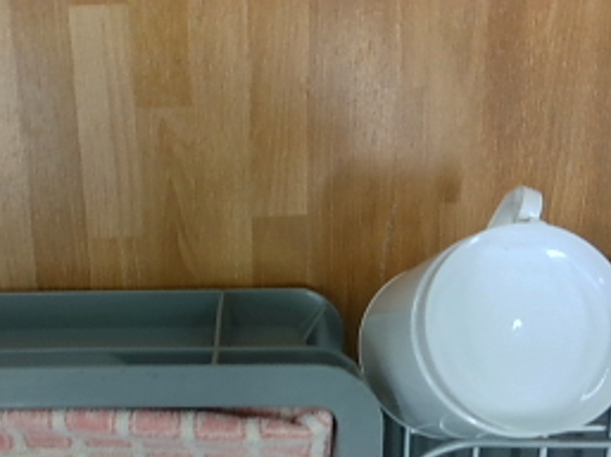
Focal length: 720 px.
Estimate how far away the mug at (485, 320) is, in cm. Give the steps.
True size ≈ 6.5 cm
Opposite edges: (437, 255), (565, 429)
Size in the image = √((565 - 437)² + (429 - 255)²) = 216 px
Distance = focal length · true size / size in the image = 720 · 6.5 / 216 = 21.7 cm
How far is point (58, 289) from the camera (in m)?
0.363
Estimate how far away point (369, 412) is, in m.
0.250
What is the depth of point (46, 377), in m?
0.248
